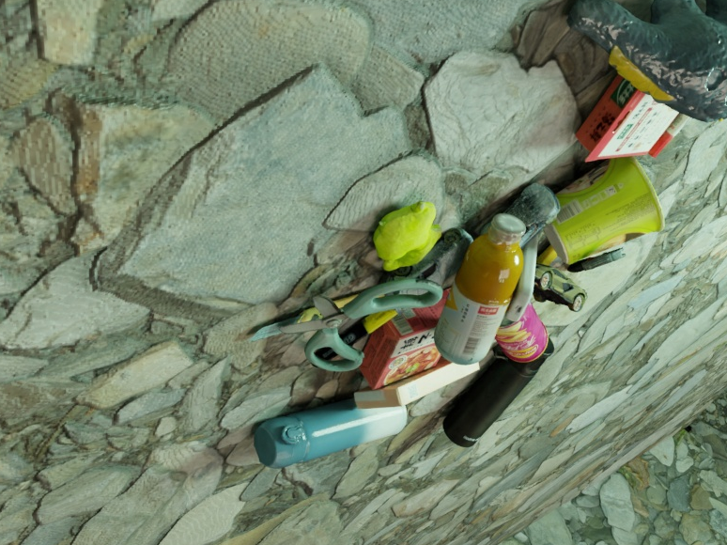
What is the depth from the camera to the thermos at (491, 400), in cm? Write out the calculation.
Edge pixels: (551, 341), (457, 444)
Actual size across the line of sight: about 22.8 cm
Size in pixels = sqrt((551 - 457)^2 + (444 - 341)^2) = 139 px
Focal length: about 860 px
Depth = focal length * actual size / size in pixels = 860 * 22.8 / 139 = 141.1 cm
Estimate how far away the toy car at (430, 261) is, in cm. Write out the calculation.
Edge pixels: (393, 279), (463, 228)
Actual size across the line of sight: about 9.5 cm
Size in pixels = sqrt((463 - 393)^2 + (279 - 228)^2) = 87 px
Depth = focal length * actual size / size in pixels = 860 * 9.5 / 87 = 93.9 cm
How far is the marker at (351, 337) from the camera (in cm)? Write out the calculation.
Edge pixels: (318, 356), (392, 310)
Actual size across the line of sight: about 10.1 cm
Size in pixels = sqrt((392 - 318)^2 + (356 - 310)^2) = 87 px
Depth = focal length * actual size / size in pixels = 860 * 10.1 / 87 = 99.8 cm
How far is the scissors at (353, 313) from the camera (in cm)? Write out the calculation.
Edge pixels: (311, 365), (416, 278)
Actual size across the line of sight: about 14.4 cm
Size in pixels = sqrt((416 - 311)^2 + (365 - 278)^2) = 136 px
Depth = focal length * actual size / size in pixels = 860 * 14.4 / 136 = 91.1 cm
